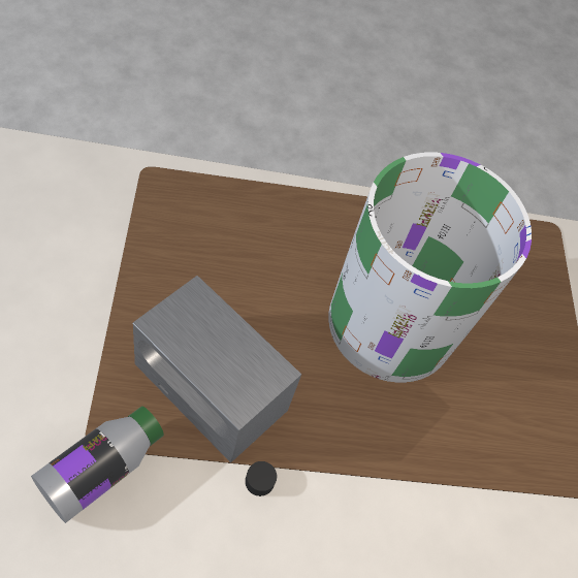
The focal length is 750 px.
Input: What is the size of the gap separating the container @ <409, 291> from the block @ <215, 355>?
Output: 7.5 centimetres
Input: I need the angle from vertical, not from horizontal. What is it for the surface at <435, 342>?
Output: 1°
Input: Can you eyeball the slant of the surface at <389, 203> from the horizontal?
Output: 89°
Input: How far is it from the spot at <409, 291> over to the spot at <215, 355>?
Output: 15.8 centimetres
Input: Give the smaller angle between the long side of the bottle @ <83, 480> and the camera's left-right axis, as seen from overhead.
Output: 43°
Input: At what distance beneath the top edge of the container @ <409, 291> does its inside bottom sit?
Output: 16.8 centimetres
